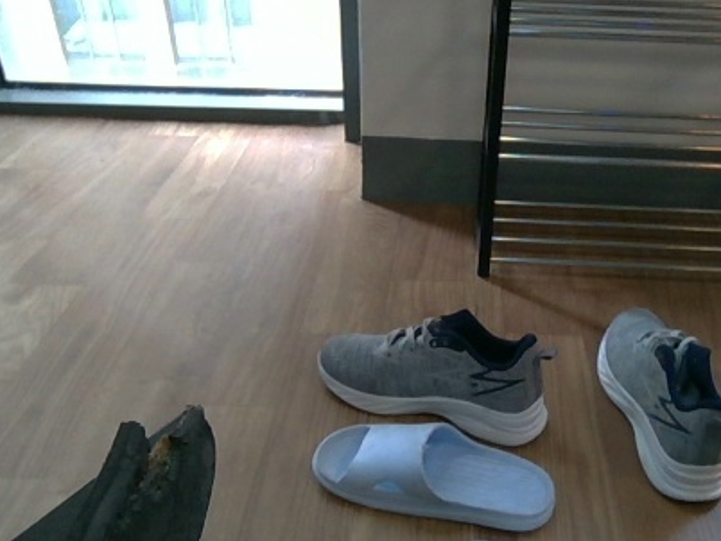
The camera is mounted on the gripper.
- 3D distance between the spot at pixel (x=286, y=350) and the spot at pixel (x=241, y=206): 42.6 cm
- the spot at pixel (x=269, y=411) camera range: 82.4 cm
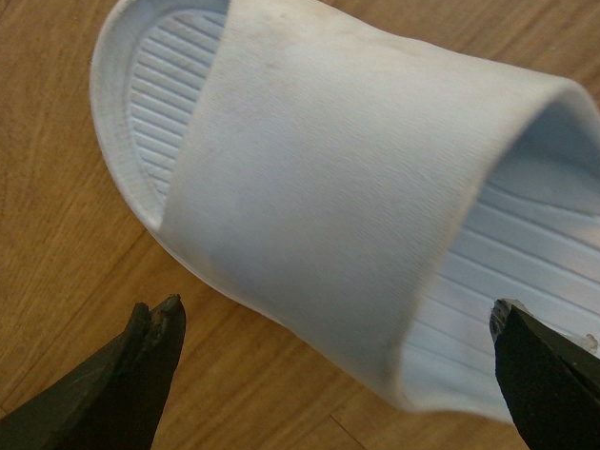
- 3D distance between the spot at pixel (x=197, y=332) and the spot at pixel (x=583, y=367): 14.0 cm
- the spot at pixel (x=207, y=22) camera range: 12.0 cm
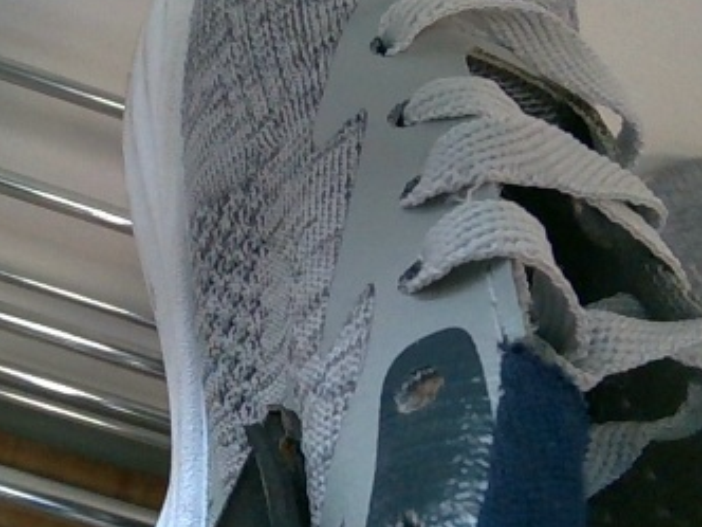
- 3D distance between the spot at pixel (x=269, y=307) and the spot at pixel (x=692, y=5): 30.3 cm
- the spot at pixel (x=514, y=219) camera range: 7.9 cm
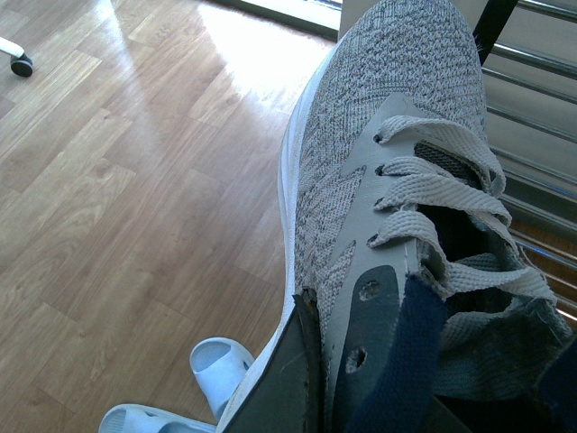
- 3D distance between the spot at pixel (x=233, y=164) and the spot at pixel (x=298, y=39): 44.7 cm
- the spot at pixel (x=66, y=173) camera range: 80.0 cm
